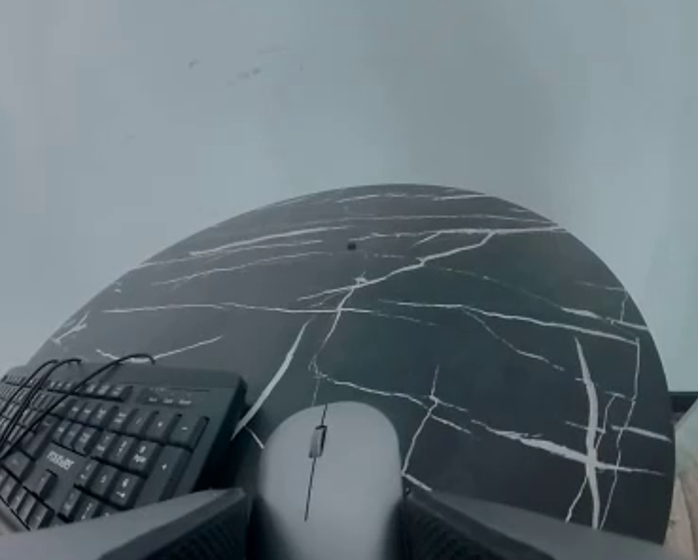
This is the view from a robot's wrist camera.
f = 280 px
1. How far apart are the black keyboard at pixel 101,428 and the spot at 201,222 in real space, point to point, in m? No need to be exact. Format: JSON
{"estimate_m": 0.70}
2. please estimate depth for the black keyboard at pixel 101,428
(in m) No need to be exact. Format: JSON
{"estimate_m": 0.12}
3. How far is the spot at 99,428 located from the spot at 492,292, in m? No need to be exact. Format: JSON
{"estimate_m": 0.28}
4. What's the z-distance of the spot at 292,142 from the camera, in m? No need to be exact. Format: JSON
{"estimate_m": 0.60}
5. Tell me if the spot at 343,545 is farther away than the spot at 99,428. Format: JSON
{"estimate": false}
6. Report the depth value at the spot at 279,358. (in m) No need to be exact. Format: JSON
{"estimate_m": 0.18}
